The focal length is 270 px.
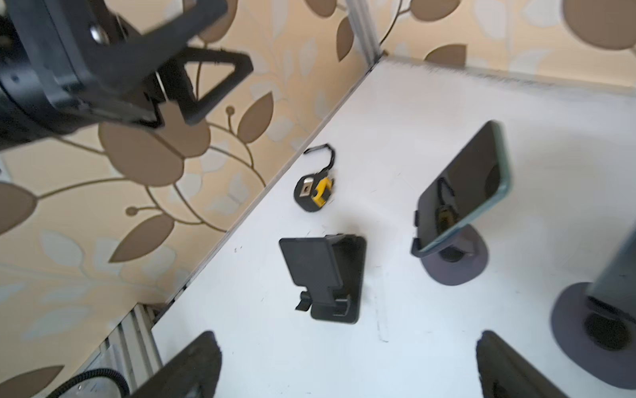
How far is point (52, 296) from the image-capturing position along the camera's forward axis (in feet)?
1.57

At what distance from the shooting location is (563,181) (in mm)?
309

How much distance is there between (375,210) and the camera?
42.1 cm

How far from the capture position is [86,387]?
50.3 cm

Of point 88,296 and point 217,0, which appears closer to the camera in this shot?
point 217,0

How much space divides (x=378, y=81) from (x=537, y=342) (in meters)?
0.52

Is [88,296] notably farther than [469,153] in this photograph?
Yes

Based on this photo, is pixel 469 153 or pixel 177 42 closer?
pixel 177 42

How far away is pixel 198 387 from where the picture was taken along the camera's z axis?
8.9cm

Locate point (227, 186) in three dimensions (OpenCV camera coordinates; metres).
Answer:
(-0.184, -0.026, 0.586)

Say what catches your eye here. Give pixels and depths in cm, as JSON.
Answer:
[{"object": "teal-edged phone", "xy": [465, 188], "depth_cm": 23.1}]

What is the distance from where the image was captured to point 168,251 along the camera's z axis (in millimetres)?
566

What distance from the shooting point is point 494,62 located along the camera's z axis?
0.46m

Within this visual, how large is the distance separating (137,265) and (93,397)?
0.19 meters

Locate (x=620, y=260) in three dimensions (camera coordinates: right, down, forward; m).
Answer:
(0.206, 0.040, 0.160)

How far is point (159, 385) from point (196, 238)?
557 mm

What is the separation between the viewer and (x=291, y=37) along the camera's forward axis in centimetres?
54.1

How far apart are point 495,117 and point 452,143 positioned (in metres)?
0.08
